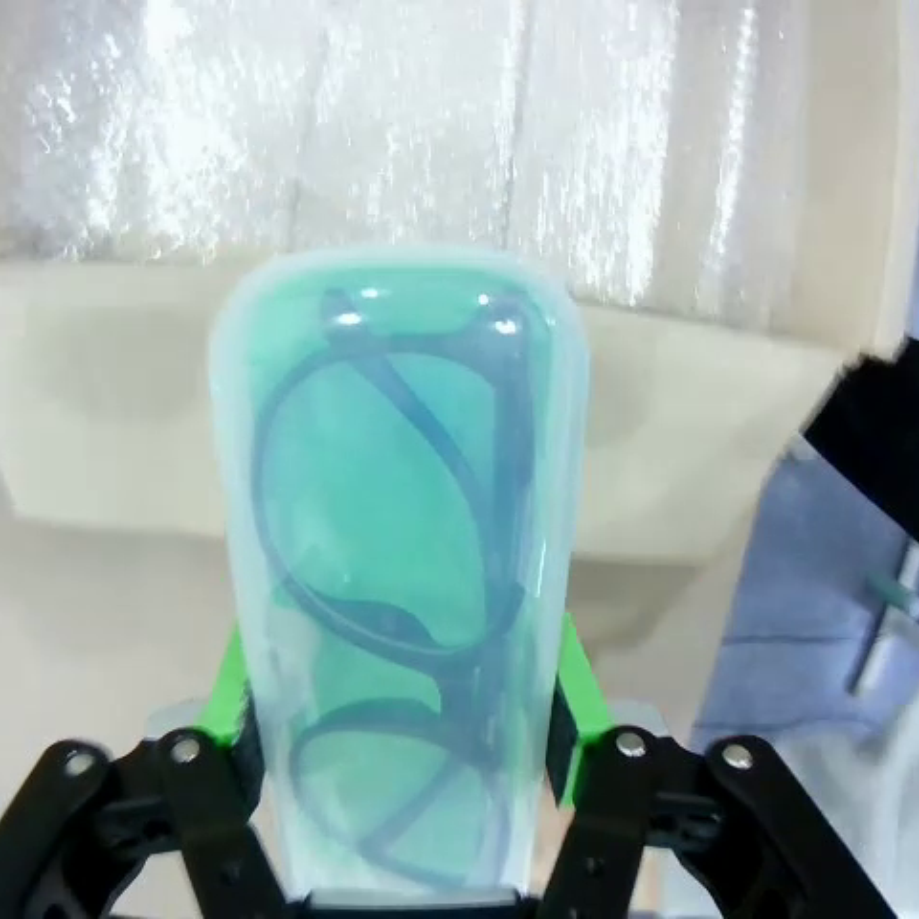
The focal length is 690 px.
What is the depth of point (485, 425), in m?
0.106
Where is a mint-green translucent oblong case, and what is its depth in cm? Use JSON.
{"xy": [401, 387], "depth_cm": 10.4}
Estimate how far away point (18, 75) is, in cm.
23.8
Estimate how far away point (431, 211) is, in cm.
29.1
